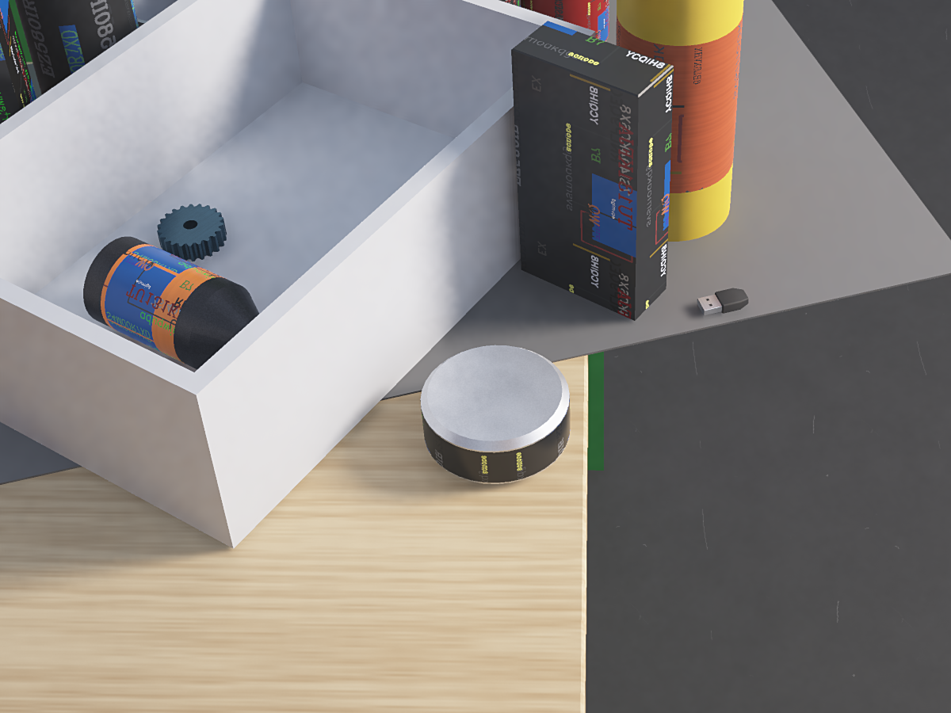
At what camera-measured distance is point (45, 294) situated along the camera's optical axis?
1069mm

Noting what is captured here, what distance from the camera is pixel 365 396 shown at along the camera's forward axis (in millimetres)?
970

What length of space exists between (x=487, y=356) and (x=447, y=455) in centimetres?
6.8

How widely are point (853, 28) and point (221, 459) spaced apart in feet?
6.813

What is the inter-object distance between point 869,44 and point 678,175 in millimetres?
1754

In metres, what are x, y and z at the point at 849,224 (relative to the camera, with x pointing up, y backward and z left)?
(0.086, -1.081, -0.245)

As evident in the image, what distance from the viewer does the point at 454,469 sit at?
0.933m

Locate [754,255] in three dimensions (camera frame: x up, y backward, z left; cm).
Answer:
(6.5, -106.4, -17.9)

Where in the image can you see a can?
[495,414]

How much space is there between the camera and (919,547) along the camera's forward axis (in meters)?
1.923

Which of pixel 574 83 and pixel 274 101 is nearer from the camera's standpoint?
pixel 574 83

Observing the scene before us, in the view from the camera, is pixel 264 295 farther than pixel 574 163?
Yes

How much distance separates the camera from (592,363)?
1.911m

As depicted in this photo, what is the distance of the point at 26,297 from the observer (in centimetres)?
88.8

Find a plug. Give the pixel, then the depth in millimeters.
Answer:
(723, 301), 1022 millimeters

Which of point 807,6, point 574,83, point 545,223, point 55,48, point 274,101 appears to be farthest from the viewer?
point 807,6

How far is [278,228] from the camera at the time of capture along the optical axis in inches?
43.50

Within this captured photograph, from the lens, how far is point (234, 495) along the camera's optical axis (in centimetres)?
89.0

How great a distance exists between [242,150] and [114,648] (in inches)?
16.83
